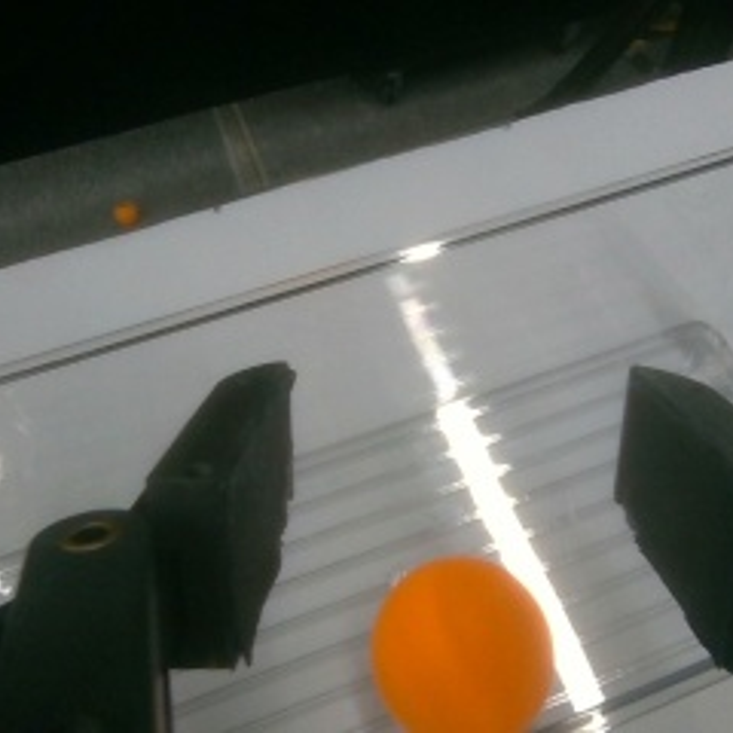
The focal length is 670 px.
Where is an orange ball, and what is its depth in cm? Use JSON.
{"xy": [462, 652], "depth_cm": 13.6}
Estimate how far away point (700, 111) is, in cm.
28.5
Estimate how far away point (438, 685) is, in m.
0.135
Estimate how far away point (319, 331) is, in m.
0.221
